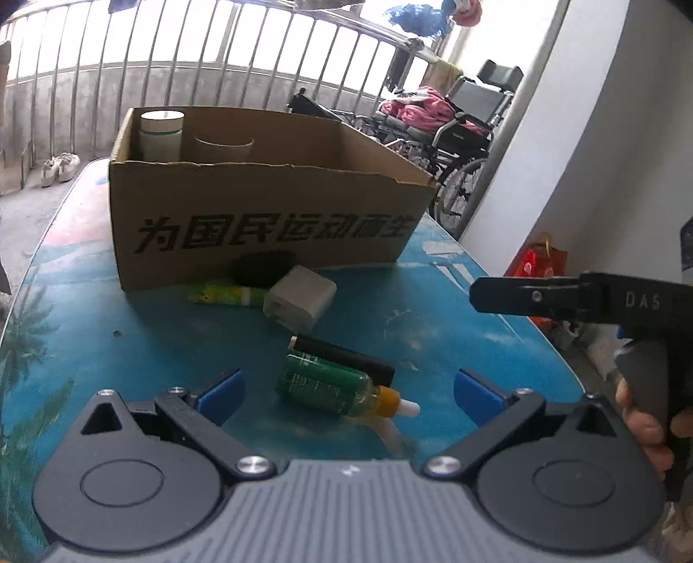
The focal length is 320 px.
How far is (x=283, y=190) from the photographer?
9.41 inches

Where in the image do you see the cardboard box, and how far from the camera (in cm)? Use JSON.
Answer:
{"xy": [269, 225], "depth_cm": 25.9}

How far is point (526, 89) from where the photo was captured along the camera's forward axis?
107.4 centimetres

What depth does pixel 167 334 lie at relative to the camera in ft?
0.706

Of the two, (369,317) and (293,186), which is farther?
(369,317)

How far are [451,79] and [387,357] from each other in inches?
94.41

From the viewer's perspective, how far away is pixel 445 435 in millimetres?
225

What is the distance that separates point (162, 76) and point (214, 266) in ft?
6.072

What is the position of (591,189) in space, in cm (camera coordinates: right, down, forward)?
(107.4, -47.4, 107.6)

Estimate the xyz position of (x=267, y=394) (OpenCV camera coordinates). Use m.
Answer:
(-0.056, 0.067, 0.210)

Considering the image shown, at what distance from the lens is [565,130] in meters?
0.916

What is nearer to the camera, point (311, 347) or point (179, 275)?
point (311, 347)

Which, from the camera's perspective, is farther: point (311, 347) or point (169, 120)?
point (169, 120)

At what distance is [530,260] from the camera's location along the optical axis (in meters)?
1.121

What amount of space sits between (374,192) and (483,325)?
19.8 cm

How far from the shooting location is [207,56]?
4.305 feet

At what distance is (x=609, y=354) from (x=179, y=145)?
6.032 ft

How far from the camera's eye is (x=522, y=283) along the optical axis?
0.167 metres
